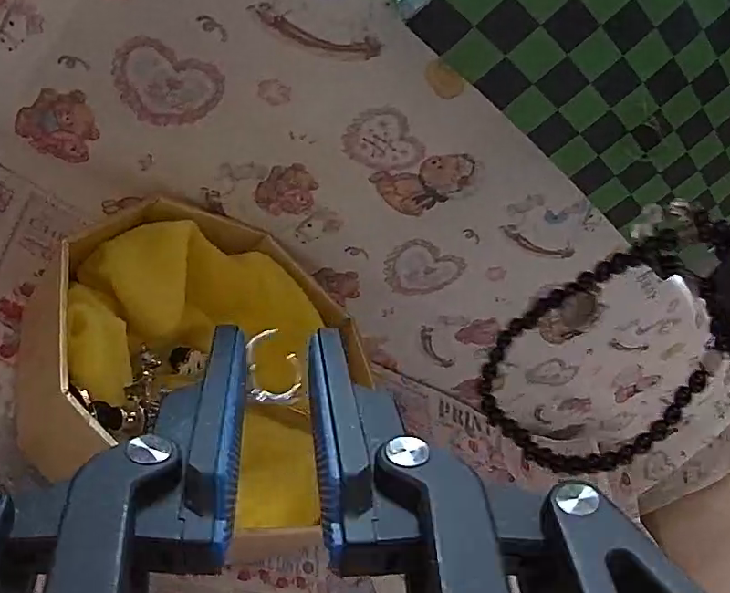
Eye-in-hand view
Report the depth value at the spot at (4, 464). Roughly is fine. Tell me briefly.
13cm or so.
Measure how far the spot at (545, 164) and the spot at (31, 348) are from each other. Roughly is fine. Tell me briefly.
18cm or so.
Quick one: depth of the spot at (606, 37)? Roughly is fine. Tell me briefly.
Depth: 13cm.
